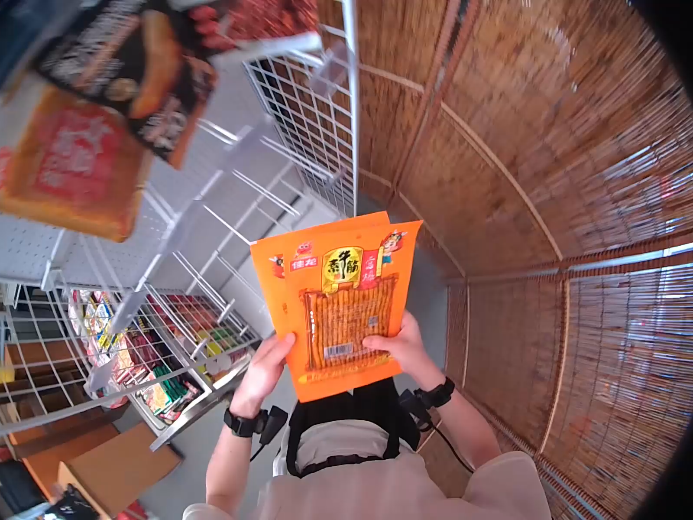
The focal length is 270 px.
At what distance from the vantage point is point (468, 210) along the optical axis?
2.546ft

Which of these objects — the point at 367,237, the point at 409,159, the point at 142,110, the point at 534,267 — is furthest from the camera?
the point at 409,159

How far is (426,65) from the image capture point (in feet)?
1.453

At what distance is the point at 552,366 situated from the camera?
1.620ft

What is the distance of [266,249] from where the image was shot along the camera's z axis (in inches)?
11.36

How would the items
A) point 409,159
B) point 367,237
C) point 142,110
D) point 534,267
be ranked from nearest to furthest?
point 142,110, point 367,237, point 534,267, point 409,159

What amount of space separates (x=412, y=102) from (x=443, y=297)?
1237 mm

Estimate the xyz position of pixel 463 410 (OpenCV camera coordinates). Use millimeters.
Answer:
(206, 253, 370)

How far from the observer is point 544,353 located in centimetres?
54.1

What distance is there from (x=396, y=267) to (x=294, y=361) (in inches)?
7.62

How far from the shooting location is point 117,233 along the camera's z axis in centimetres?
23.9

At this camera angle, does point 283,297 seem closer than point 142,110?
No

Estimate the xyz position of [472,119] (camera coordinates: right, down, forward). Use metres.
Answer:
(0.289, -0.307, 0.485)

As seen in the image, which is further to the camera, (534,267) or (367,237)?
(534,267)

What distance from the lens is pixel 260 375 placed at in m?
0.313

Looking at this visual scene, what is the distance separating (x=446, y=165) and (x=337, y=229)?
0.564 meters

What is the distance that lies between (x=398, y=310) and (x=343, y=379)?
0.462ft

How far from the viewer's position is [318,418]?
1.857 feet

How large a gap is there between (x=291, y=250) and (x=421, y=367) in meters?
0.278

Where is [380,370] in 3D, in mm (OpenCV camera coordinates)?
(60, 182, 414)

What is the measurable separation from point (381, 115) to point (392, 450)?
33.17 inches

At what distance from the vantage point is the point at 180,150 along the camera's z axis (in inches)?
9.95
